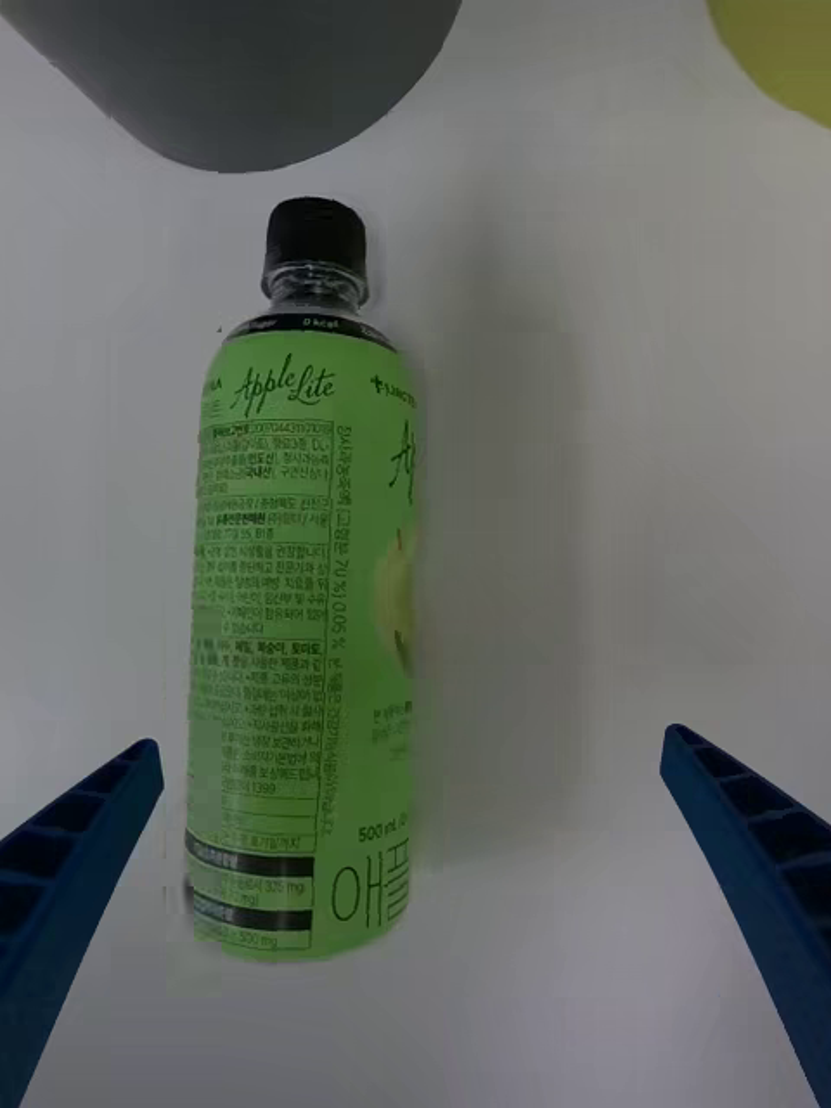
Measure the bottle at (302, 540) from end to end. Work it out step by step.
True size ≈ 20.3 cm
Endpoints: (295, 958), (309, 199)
Size in the image = √((309 − 295)² + (958 − 199)²) = 759 px
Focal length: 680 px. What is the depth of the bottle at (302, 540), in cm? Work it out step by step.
Depth = focal length × true size ÷ size in the image = 680 × 20.3 ÷ 759 = 18.2 cm
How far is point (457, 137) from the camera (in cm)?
23.7
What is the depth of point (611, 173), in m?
0.23
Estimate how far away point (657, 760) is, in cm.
21.0
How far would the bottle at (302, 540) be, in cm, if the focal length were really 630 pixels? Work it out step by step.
Depth = focal length × true size ÷ size in the image = 630 × 20.3 ÷ 759 = 16.8 cm
